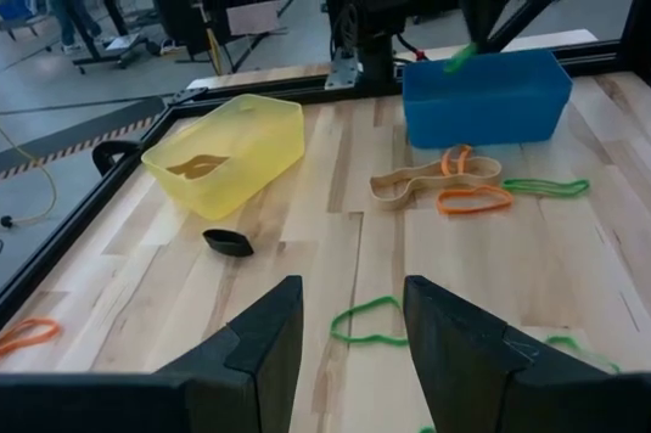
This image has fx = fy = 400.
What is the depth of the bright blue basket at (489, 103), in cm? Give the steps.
True size ~ 17.9 cm
Opposite edges: (405, 107), (569, 92)
Size in the image = sqrt((569 - 405)**2 + (107 - 92)**2) = 165 px
Distance = focal length * true size / size in the image = 400 * 17.9 / 165 = 43.4 cm
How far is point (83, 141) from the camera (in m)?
2.919
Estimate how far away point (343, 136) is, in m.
0.564
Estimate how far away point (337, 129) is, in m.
0.582
